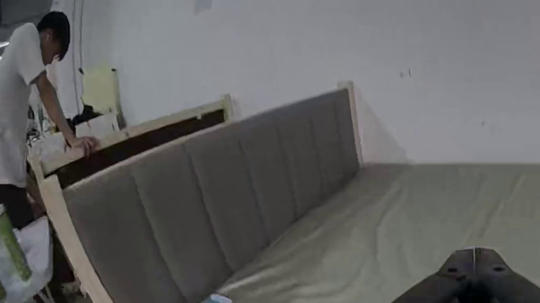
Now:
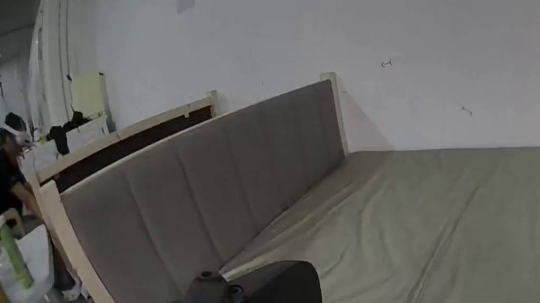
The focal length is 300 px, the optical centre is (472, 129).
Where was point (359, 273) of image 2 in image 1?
[376, 289]
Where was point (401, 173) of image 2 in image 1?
[418, 186]
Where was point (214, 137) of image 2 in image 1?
[226, 141]
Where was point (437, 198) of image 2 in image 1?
[456, 214]
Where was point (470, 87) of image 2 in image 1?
[490, 101]
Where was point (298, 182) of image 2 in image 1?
[312, 191]
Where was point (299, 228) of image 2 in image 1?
[312, 239]
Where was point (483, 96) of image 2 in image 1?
[503, 110]
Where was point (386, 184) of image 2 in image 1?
[402, 197]
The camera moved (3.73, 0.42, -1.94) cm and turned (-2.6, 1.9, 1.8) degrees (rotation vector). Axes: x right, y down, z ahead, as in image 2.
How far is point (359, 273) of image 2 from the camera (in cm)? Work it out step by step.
Match in image 1: (376, 289)
Lens distortion: too large to triangulate
Depth ≈ 59.5 cm
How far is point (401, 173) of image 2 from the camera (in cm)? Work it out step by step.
Match in image 1: (418, 186)
Lens distortion: small
Corrected for the turn = (418, 186) rotated by (2.6, -1.9, -1.8) degrees = (410, 174)
Disparity in x = 410 - 401 = 9 px, too small to triangulate
Depth ≈ 110.0 cm
